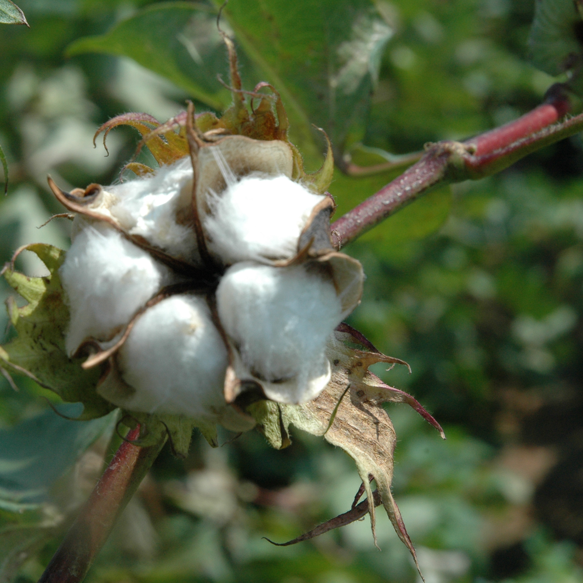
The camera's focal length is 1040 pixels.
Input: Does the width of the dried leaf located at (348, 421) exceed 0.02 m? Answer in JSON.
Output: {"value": true}
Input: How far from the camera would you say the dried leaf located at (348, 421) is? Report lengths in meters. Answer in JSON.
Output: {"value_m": 0.219}
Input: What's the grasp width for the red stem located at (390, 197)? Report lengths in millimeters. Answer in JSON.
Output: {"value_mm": 6}
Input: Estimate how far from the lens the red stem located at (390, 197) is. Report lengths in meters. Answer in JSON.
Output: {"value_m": 0.239}
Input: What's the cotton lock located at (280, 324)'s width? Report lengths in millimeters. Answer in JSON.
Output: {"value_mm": 29}
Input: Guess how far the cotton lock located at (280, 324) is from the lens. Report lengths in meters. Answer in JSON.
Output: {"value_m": 0.198}
